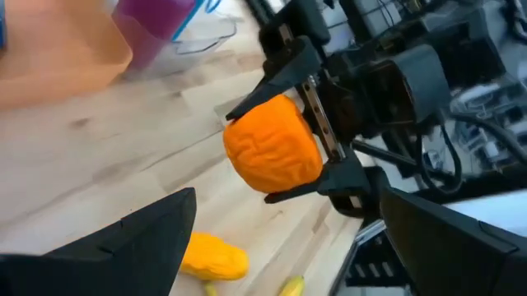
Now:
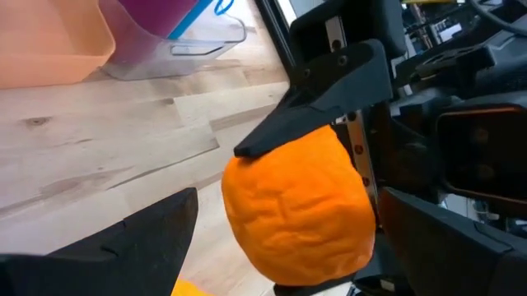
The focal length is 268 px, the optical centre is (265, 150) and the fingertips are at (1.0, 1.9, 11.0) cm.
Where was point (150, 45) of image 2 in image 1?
[159, 49]
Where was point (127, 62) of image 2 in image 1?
[142, 66]
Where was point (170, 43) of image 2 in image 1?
[175, 45]
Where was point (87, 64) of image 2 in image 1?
[110, 72]
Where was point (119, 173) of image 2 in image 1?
[148, 157]
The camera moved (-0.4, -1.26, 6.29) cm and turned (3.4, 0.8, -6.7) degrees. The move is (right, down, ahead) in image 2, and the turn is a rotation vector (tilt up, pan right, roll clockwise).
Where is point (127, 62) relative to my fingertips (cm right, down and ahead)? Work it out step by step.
In image 1: (142, 66)
Lens distortion: small
Without the rotation = (142, 66) rotated by (-3.4, -0.8, 6.7) degrees = (149, 69)
Parallax in x = 149 - 127 = 22 px
Pixels from centre = 149 - 265 = -116 px
Depth = (focal length * move right - pixels from centre * move ahead) / parallax = (268 * (-0.4) - (-116) * 6.29) / 22 = (-107.2 - (-729.64)) / 22 = 622.44 / 22 = 28.3 cm
Right of the camera ~ -14.8 cm
Down from the camera ~ -9.4 cm
From the fingertips = (right, down, depth) - fingertips = (-14.8, -9.4, 28.3) - (1.0, 1.9, 11.0) = (-15.8, -11.3, 17.3) cm
Would the fingertips close on that exact spot? no
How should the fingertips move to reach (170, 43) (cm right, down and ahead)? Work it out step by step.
In image 1: (175, 45)
Lens distortion: small
Without the rotation = (175, 45) rotated by (-3.4, -0.8, 6.7) degrees = (185, 53)
Parallax in x = 185 - 170 = 15 px
Pixels from centre = 185 - 265 = -80 px
Depth = (focal length * move right - pixels from centre * move ahead) / parallax = (268 * (-0.4) - (-80) * 6.29) / 15 = (-107.2 - (-503.2)) / 15 = 396 / 15 = 26.4 cm
Right of the camera ~ -9.5 cm
Down from the camera ~ -10.6 cm
From the fingertips = (right, down, depth) - fingertips = (-9.5, -10.6, 26.4) - (1.0, 1.9, 11.0) = (-10.5, -12.5, 15.4) cm
Would the fingertips close on that exact spot? no
